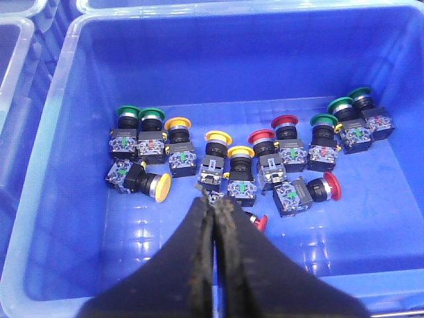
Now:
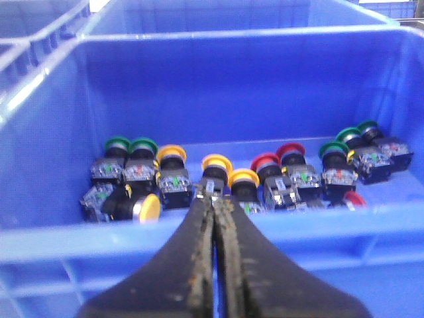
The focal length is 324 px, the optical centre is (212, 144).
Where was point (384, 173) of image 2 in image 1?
[364, 146]
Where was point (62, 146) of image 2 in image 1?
[85, 142]
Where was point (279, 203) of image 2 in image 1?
[269, 181]
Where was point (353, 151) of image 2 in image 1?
[341, 124]
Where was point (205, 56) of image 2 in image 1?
[209, 33]
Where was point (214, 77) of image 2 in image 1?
[218, 50]
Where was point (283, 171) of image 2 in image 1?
[275, 145]
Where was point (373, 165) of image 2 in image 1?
[355, 141]
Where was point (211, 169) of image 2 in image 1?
[212, 144]
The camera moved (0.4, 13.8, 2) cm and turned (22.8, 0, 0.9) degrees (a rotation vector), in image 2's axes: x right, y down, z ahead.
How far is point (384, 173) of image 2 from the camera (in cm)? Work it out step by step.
In image 1: (364, 146)
Lens distortion: small
With the camera's turn undone = (364, 146) rotated by (-22.8, 0, -0.9) degrees = (378, 280)
Disparity in y = 280 - 173 = 107 px
Pixels from centre = 280 - 144 = 136 px
Depth = (focal length * move down - pixels from centre * move ahead) / disparity = (324 * 13.8 - 136 * 2) / 107 = (4471.2 - 272) / 107 = 4199.2 / 107 = 39.2 cm
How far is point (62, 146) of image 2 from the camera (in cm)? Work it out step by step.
In image 1: (85, 142)
Lens distortion: small
With the camera's turn undone = (85, 142) rotated by (-22.8, 0, -0.9) degrees = (75, 280)
Disparity in y = 280 - 146 = 134 px
Pixels from centre = 280 - 144 = 136 px
Depth = (focal length * move down - pixels from centre * move ahead) / disparity = (324 * 13.8 - 136 * 2) / 134 = (4471.2 - 272) / 134 = 4199.2 / 134 = 31.3 cm
